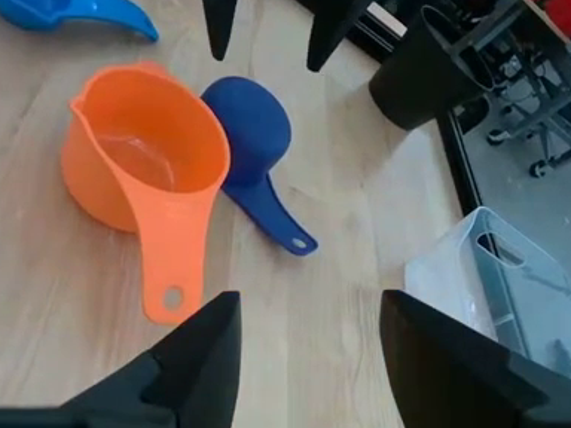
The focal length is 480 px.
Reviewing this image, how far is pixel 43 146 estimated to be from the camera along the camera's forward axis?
0.833 feet

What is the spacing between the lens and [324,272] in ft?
1.14

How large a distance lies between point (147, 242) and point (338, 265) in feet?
0.61

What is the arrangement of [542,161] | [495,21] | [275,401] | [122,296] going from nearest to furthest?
[122,296]
[275,401]
[495,21]
[542,161]

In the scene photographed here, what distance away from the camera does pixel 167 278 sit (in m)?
0.21

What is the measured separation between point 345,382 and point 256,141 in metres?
0.16

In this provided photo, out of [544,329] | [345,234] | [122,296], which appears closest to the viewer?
[122,296]

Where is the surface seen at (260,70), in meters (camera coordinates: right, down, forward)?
(-0.022, -0.128, 0.434)

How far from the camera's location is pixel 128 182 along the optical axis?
0.691 feet

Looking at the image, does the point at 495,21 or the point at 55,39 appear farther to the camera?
the point at 495,21

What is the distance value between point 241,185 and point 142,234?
0.440 feet

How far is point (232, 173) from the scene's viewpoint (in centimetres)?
32.0

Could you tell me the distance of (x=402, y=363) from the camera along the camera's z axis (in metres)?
0.09

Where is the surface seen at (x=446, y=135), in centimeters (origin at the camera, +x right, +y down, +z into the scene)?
(20.3, -9.8, 62.1)

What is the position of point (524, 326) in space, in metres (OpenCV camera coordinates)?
(0.216, 0.102, 0.444)

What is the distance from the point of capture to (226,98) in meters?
0.31

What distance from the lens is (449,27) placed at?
553mm

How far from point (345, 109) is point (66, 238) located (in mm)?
338

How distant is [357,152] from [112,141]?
257 millimetres

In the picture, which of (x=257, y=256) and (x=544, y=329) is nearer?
(x=257, y=256)

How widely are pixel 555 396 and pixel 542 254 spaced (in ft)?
1.30

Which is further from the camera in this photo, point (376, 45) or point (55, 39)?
point (376, 45)

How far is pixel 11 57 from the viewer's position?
271mm
